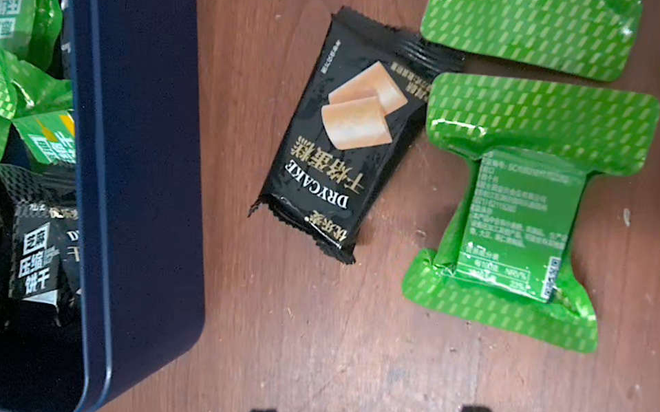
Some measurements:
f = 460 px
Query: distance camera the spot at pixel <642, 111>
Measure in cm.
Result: ~12.8 centimetres.
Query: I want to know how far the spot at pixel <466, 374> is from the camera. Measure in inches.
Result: ~6.9 inches.
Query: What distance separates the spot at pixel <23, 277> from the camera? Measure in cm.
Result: ~23.1 centimetres.
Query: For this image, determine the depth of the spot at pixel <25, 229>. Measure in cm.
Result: ~23.1 centimetres.
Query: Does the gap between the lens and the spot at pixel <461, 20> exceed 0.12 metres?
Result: Yes.
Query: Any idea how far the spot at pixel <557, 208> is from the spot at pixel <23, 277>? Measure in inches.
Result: ~9.1 inches.
